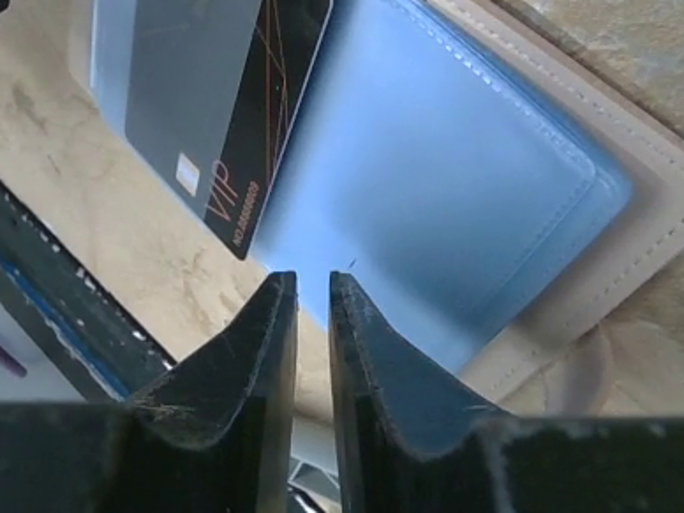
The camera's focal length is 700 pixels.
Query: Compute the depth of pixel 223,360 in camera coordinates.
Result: 9.4cm
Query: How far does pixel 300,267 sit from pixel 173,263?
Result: 8.6cm
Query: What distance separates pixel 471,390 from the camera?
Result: 8.6cm
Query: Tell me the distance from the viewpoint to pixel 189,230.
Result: 22.4cm
